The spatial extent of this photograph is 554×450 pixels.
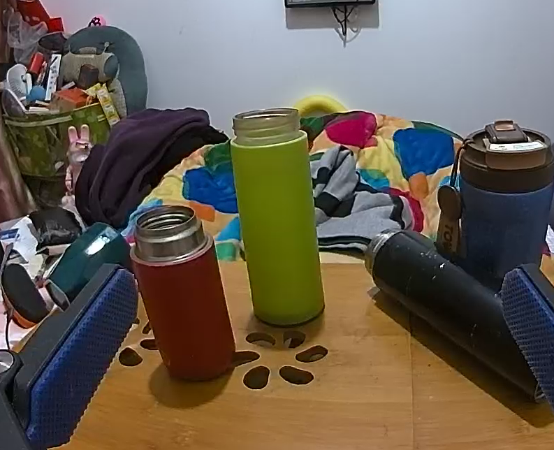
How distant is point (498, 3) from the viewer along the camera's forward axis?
1548mm

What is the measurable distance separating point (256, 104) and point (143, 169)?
109.0 centimetres

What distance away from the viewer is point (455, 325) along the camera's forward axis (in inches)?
11.51

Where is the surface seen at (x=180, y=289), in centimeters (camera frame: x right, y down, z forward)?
(-6.5, 4.4, 28.4)

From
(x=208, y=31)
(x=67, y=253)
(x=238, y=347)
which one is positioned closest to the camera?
(x=238, y=347)

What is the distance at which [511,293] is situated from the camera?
10.5cm

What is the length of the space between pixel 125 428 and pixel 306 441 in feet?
0.416

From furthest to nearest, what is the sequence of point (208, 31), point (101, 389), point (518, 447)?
point (208, 31)
point (101, 389)
point (518, 447)

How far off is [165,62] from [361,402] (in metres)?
2.056

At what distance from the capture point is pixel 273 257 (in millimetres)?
353

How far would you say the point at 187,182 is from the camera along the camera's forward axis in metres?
0.991

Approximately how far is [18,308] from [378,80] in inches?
66.59

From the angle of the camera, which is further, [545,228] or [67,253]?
[67,253]

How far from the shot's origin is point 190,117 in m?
1.192

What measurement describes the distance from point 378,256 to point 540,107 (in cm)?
184.4

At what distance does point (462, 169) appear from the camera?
1.059 feet

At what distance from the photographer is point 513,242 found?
0.311 m

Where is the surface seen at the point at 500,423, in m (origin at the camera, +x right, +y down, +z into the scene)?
(0.142, 0.140, 0.239)

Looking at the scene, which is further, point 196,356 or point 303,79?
point 303,79

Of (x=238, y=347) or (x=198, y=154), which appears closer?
(x=238, y=347)

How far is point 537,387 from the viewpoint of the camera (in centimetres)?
22.7

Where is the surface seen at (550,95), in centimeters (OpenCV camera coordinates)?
(128.4, -56.7, 167.0)

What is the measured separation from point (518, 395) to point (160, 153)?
3.289 feet
